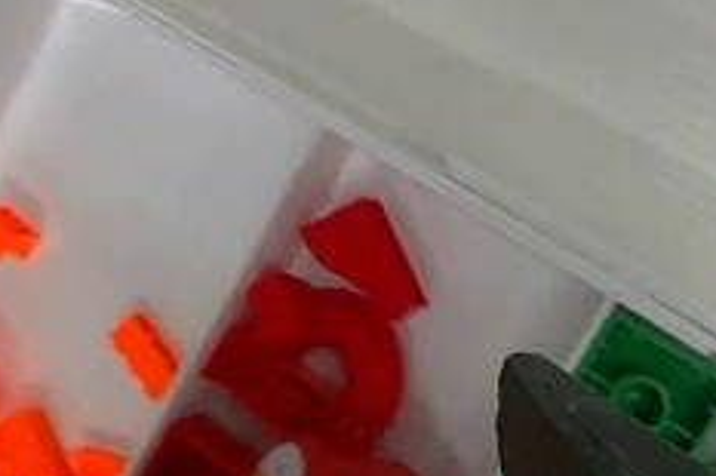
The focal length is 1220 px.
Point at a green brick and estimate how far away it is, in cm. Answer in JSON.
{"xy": [662, 382], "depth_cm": 27.6}
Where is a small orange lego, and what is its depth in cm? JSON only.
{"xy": [4, 234], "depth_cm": 34.8}
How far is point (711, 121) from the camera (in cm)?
29.8
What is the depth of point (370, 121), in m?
0.329
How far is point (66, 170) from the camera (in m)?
0.356
